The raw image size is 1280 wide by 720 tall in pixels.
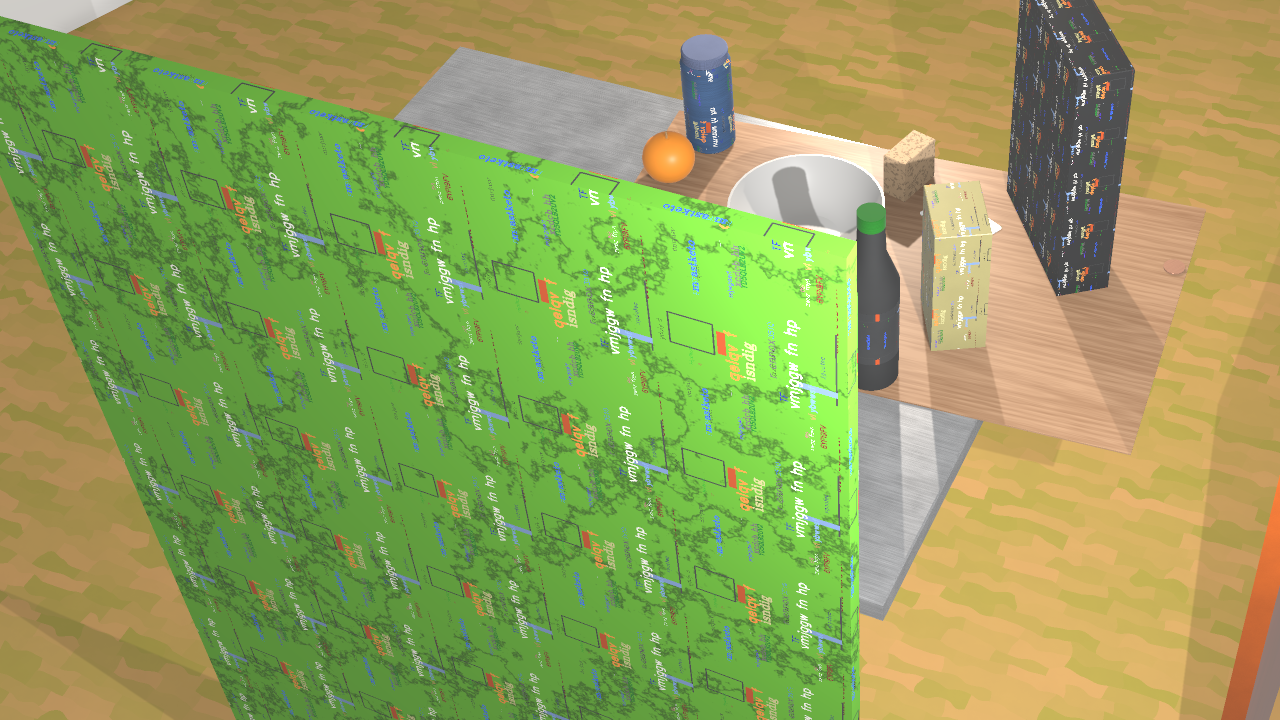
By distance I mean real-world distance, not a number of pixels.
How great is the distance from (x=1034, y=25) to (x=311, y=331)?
842mm

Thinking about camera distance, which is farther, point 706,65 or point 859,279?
point 706,65

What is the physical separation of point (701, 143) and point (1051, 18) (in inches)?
20.16

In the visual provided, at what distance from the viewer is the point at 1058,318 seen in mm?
2058

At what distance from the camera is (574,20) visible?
3.850 m

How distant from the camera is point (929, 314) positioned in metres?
2.024

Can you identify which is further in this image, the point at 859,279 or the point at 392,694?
the point at 392,694

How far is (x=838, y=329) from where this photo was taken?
4.610 ft

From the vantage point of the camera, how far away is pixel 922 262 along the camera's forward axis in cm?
205.2

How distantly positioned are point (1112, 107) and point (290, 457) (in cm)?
93.0

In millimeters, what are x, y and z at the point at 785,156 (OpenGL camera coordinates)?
(175, 245, -2213)

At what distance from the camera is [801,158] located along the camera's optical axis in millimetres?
2213

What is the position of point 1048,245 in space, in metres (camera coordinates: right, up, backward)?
(0.461, 0.129, -2.078)

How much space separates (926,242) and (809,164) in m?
0.265

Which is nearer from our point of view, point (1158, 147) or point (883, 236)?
point (883, 236)

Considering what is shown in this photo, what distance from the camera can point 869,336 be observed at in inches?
76.63

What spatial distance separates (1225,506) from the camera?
2799 mm

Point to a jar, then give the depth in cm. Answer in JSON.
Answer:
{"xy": [707, 93], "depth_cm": 224.0}

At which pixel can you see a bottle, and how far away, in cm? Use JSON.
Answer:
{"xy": [876, 301], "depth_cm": 191.0}
